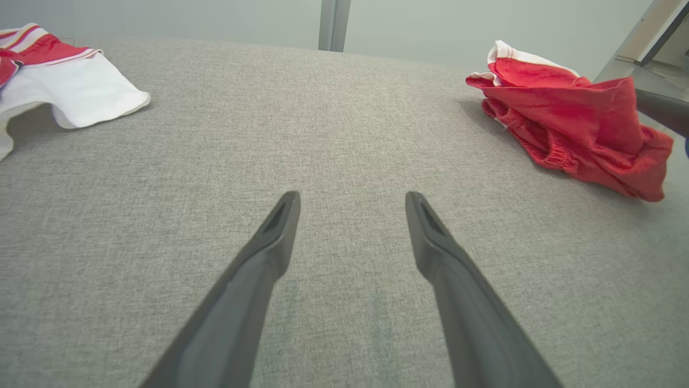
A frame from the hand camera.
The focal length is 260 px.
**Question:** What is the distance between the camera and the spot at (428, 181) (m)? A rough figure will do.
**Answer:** As far as I can tell, the spot at (428, 181) is 0.20 metres from the camera.

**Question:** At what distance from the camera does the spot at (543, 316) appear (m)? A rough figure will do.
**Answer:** The spot at (543, 316) sits 0.15 metres from the camera.

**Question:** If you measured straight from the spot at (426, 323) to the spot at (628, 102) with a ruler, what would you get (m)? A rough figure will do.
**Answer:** The direct distance between the spot at (426, 323) and the spot at (628, 102) works out to 0.23 metres.

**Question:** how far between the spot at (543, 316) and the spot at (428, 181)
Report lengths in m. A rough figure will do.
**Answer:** The spot at (428, 181) lies at a distance from the spot at (543, 316) of about 0.11 metres.

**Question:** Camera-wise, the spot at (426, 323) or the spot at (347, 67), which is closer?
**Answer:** Checking the spot at (426, 323) against the spot at (347, 67), the one with less depth is the spot at (426, 323).

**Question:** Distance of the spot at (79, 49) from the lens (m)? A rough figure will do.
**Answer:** The estimated depth of the spot at (79, 49) from the camera is 0.25 metres.

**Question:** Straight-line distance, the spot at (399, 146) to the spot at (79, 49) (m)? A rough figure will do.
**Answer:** The direct distance between the spot at (399, 146) and the spot at (79, 49) works out to 0.33 metres.

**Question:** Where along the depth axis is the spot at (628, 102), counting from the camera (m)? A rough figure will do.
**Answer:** The distance between the lens and the spot at (628, 102) is 0.19 metres.

